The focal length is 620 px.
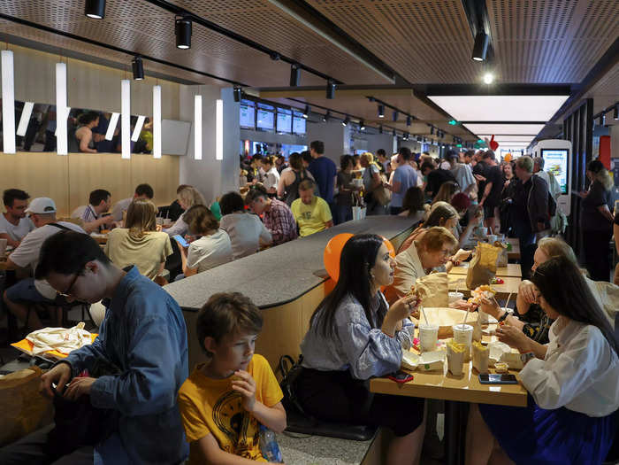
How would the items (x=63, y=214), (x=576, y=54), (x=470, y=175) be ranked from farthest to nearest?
(x=470, y=175)
(x=63, y=214)
(x=576, y=54)

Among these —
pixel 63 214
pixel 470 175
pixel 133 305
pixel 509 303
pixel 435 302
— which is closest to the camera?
pixel 133 305

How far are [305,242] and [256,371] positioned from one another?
130 inches

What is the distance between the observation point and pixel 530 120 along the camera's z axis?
14266mm

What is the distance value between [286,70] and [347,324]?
651 cm

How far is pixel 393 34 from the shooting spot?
6074 mm

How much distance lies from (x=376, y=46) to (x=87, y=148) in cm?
460

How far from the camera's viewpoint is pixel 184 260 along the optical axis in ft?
18.2

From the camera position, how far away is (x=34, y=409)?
268 cm

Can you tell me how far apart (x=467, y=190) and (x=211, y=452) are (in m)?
8.72

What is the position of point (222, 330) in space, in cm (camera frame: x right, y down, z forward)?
(-30, 34, 216)

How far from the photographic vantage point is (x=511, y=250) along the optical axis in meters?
6.68

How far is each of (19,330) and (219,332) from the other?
4.71 m

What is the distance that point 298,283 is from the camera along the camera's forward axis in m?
3.61

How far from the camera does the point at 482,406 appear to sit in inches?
121

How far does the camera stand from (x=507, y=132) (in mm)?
19359

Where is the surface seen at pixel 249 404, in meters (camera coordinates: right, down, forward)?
(-0.20, 0.59, 2.14)

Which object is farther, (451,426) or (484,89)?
(484,89)

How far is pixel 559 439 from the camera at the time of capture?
2705 millimetres

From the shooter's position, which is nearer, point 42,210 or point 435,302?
point 435,302

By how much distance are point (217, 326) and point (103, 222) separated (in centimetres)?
521

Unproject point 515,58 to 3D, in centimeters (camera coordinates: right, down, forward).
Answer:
(246, -207, 741)

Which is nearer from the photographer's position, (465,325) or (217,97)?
(465,325)
